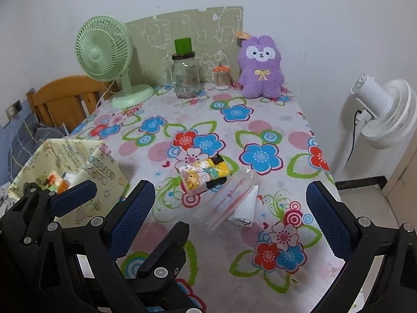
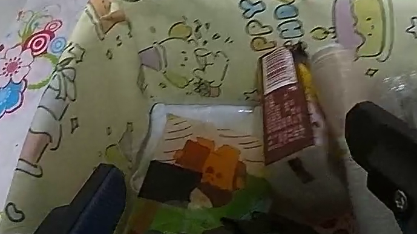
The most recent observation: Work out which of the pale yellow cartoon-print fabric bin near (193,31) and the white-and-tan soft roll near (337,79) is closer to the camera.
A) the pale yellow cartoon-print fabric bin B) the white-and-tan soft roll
B
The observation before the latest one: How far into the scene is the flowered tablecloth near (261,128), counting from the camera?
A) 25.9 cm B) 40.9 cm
B
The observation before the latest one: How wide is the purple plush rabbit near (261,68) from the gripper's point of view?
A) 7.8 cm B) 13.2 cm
B
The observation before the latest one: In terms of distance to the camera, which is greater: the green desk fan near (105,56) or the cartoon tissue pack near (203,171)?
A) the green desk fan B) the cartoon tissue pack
A
